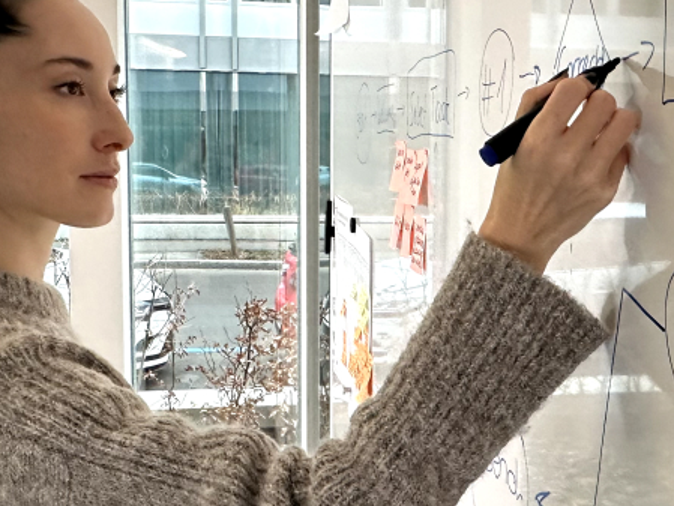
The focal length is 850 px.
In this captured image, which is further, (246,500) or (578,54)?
(578,54)

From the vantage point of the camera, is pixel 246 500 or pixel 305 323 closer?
pixel 246 500

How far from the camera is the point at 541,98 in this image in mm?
629

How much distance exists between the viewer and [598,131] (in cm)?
61

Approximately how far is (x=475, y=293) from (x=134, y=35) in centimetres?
197

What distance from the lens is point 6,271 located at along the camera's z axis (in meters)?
0.83

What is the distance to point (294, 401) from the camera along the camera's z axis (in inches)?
102

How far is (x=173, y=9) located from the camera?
2.34 m

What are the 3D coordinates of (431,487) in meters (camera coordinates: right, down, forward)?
(0.06, 0.16, 0.58)

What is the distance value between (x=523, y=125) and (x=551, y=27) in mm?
193

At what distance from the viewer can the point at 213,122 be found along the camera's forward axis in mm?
2445

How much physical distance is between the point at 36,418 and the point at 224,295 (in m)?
1.90

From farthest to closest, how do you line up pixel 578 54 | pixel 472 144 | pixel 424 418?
pixel 472 144
pixel 578 54
pixel 424 418

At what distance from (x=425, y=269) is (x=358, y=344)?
48 cm

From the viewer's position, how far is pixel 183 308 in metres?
2.48

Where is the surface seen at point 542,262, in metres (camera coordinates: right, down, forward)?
(0.14, 0.01, 0.61)

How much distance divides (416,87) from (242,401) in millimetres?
1525

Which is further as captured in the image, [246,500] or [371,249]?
[371,249]

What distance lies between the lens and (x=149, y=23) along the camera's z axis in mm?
2332

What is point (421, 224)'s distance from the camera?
3.91ft

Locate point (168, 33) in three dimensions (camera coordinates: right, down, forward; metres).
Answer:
(-0.47, -0.61, 2.36)

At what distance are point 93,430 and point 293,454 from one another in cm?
15

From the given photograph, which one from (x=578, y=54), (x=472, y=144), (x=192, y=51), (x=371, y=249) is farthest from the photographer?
(x=192, y=51)
